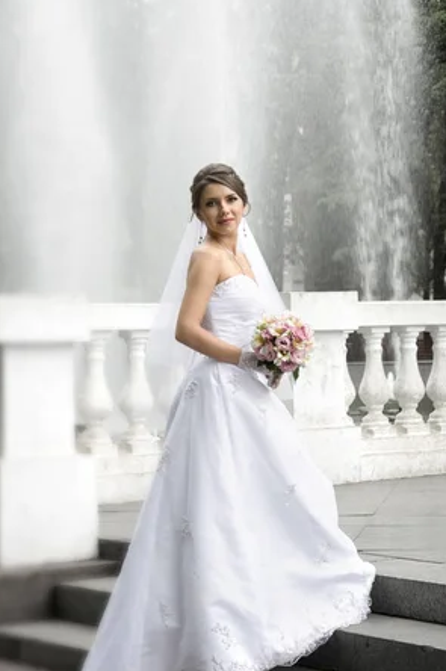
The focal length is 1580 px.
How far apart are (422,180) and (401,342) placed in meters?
14.8

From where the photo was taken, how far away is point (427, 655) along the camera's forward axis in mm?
5840

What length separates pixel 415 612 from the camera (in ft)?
20.9

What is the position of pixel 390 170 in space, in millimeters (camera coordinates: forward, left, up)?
(24447, -2591, 2556)

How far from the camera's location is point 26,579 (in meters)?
7.90

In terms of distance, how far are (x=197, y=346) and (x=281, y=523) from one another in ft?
2.67

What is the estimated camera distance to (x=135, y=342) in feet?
30.9

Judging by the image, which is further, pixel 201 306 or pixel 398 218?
pixel 398 218

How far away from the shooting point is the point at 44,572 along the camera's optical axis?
795cm

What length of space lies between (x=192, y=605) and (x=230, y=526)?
36 cm

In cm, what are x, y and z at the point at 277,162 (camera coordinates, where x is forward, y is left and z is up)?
(2453, -84, 268)

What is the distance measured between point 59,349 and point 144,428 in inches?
62.5

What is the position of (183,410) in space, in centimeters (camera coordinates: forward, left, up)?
(664, 16, -31)

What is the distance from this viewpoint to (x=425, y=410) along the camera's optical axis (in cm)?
1820

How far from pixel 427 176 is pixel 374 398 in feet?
50.5

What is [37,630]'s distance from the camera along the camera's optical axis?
7656 mm

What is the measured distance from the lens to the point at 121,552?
26.1ft

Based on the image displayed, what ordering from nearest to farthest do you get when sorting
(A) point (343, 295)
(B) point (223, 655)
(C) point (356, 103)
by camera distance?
(B) point (223, 655) < (A) point (343, 295) < (C) point (356, 103)

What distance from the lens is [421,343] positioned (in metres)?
26.9

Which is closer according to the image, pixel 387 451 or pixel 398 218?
pixel 387 451

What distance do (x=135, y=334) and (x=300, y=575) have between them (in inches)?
127

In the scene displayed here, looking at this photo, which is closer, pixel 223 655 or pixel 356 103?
pixel 223 655

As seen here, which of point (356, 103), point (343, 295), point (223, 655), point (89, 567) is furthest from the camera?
point (356, 103)
